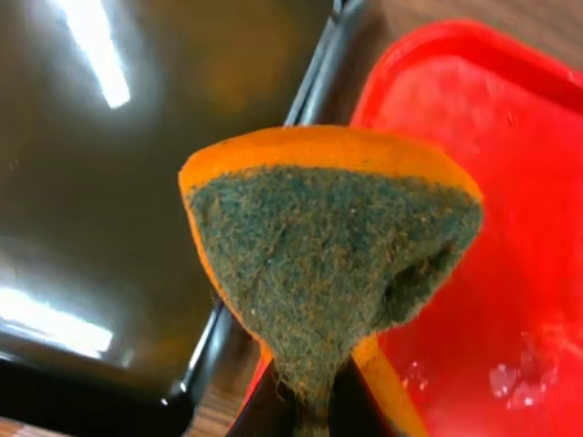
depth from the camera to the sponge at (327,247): 7.6 centimeters
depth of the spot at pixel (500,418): 27.3 centimeters
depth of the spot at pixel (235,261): 7.9 centimeters
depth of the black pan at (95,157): 22.5 centimeters
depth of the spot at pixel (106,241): 23.4 centimeters
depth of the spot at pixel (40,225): 23.1 centimeters
